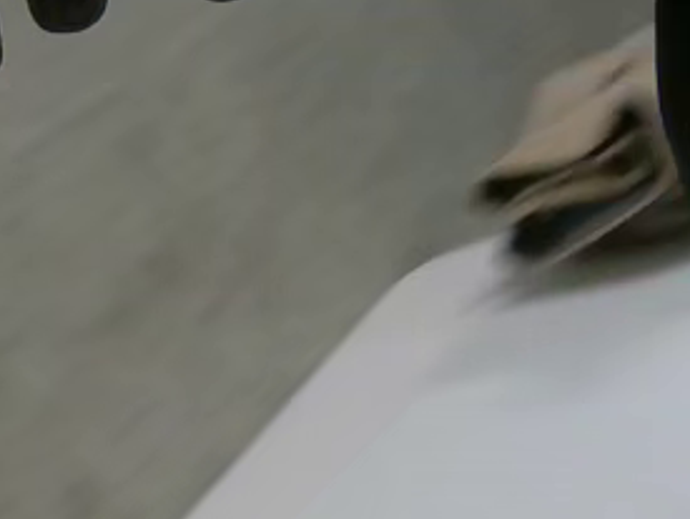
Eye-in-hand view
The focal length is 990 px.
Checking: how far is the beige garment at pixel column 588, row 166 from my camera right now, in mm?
Approximately 650 millimeters
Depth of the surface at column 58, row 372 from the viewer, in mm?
Approximately 720 millimeters
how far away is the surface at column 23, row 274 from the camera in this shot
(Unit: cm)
Approximately 72.1 centimeters
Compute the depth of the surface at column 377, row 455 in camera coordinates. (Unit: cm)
Approximately 65.7 centimeters
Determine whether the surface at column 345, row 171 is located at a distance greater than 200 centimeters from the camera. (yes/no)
No
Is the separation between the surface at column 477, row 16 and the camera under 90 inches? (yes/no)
Yes
